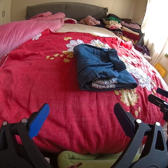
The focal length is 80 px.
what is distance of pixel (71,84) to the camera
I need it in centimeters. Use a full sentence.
From the viewpoint of this photo, pixel (71,84) is 19.7cm away.
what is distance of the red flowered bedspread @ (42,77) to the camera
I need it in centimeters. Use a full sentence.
From the viewpoint of this photo, the red flowered bedspread @ (42,77) is 19.6cm away.
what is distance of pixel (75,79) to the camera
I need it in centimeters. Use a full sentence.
From the viewpoint of this photo, pixel (75,79) is 21.1cm away.
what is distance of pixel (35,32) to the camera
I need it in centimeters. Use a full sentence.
From the viewpoint of this photo, pixel (35,32) is 39.5cm away.
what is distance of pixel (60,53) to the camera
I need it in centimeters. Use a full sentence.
From the viewpoint of this photo, pixel (60,53) is 29.4cm away.
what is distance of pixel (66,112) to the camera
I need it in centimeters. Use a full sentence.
From the viewpoint of this photo, pixel (66,112) is 15.0cm away.
